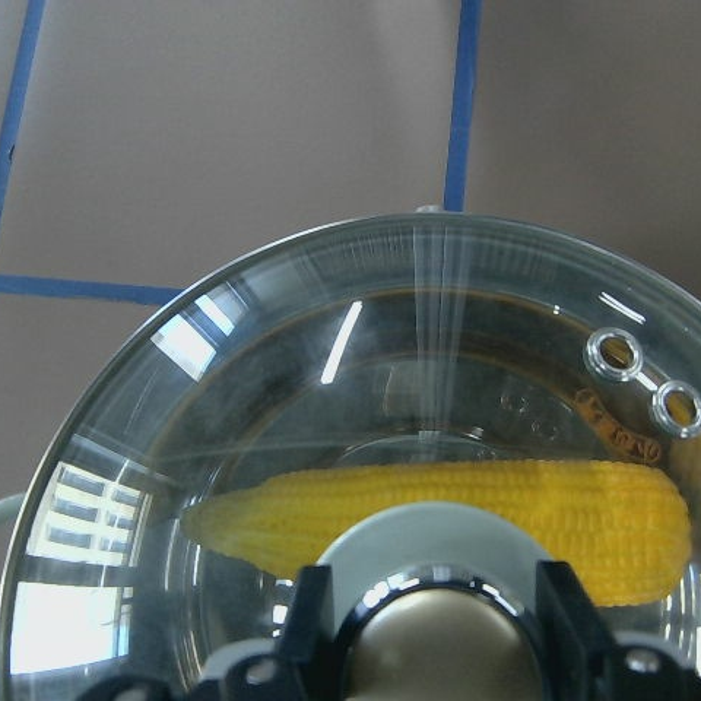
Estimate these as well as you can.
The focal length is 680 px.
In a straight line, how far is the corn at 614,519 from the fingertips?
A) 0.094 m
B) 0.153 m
A
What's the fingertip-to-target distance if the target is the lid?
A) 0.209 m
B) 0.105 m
B
